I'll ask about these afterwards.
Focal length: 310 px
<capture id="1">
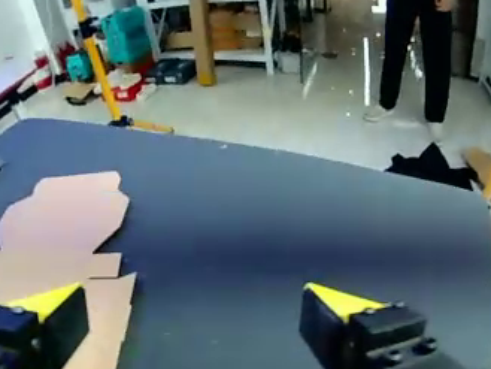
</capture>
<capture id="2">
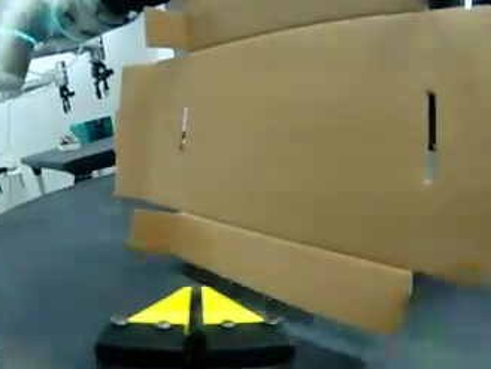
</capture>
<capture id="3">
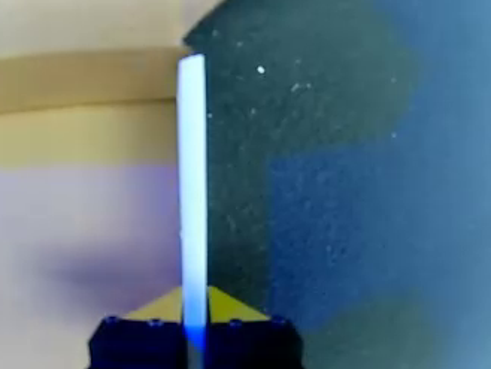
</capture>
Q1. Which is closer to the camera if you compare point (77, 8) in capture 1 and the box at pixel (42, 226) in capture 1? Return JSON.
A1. {"result": "box at pixel (42, 226) in capture 1"}

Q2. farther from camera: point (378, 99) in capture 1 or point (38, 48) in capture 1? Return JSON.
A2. {"result": "point (38, 48) in capture 1"}

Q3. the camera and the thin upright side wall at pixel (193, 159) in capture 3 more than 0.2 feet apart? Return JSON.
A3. {"result": true}

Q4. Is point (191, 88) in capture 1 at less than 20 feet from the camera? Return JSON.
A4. {"result": true}

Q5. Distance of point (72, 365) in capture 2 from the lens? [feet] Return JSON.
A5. {"result_ft": 0.5}

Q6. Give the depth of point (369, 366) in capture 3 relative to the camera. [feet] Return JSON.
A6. {"result_ft": 0.4}

